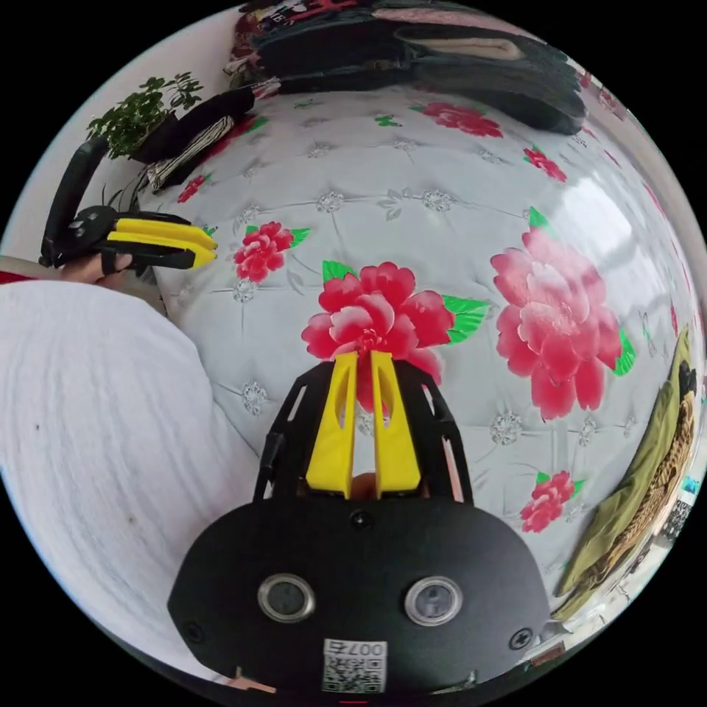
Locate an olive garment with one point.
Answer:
(633,493)

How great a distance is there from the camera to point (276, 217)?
15.3cm

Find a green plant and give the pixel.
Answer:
(140, 110)
